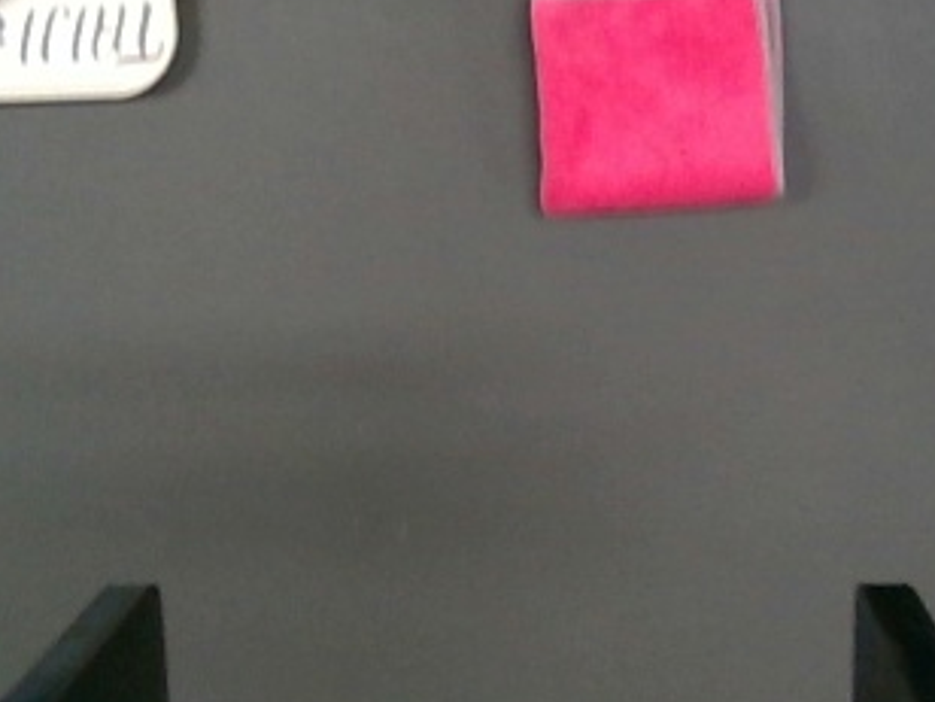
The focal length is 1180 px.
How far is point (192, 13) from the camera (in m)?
0.613
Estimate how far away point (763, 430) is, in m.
0.612
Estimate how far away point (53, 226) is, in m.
0.637
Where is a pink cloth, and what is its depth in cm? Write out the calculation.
Pixel: (660, 89)
Edges: (536, 90), (781, 77)
Size in pixels = sqrt((781 - 536)^2 + (90 - 77)^2) = 245 px
True size: about 11.9 cm
Depth = focal length * true size / size in pixels = 1180 * 11.9 / 245 = 57.3 cm
